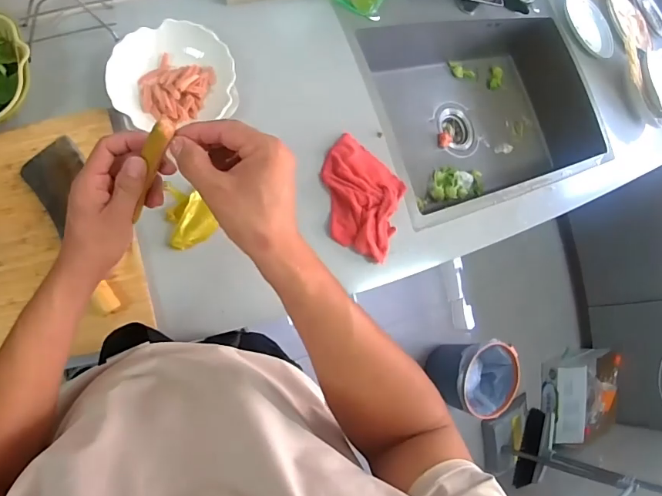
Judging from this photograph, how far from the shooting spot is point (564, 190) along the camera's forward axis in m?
0.964

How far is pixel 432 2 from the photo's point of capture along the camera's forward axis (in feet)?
2.944

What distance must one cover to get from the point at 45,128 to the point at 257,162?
1.534 ft

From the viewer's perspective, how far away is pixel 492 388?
1.507m

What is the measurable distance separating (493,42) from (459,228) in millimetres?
624

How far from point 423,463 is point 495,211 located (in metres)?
0.565

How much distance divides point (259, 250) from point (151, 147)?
12.7 centimetres

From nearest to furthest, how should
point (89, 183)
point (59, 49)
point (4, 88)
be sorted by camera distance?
point (89, 183), point (4, 88), point (59, 49)

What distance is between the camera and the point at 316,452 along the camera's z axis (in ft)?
1.183

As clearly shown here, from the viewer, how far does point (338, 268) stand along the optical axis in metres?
0.735

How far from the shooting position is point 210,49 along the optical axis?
68.0 centimetres

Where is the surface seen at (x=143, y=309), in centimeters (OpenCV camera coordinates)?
(-25.4, 8.8, 61.1)

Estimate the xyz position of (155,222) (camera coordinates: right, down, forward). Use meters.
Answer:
(-0.249, -0.036, 0.644)

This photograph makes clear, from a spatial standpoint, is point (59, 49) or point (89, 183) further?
point (59, 49)

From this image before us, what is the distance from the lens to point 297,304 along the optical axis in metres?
0.389

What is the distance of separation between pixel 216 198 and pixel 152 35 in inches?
18.15

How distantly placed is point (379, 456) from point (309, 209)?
41.3 centimetres

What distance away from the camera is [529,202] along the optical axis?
898mm

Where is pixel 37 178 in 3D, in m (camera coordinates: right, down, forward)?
(-0.412, -0.096, 0.572)

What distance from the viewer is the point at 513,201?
2.874ft

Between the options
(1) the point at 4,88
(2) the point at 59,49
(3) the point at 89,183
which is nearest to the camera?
(3) the point at 89,183
